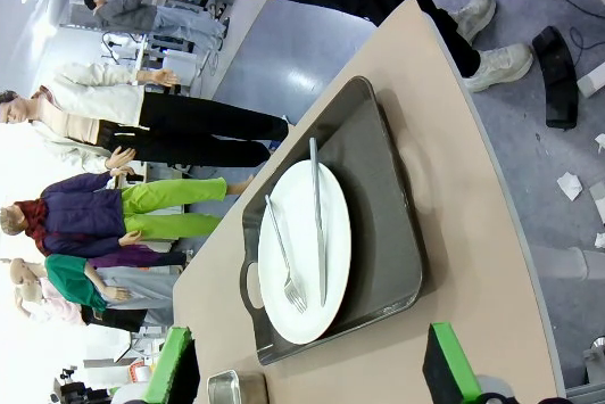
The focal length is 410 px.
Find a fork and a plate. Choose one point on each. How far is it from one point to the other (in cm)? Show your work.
Fork: at (292, 293), depth ≈ 60.0 cm
Plate: at (292, 204), depth ≈ 62.1 cm
Offset across the image ≈ 13.1 cm
Depth offset = 62.1 - 60.0 = 2.1 cm
Total distance = sqrt(offset across the image^2 + depth offset^2) = sqrt(13.1^2 + 2.1^2) = 13.3 cm
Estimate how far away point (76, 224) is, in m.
2.359
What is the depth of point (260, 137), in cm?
239.7
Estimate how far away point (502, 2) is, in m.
1.289
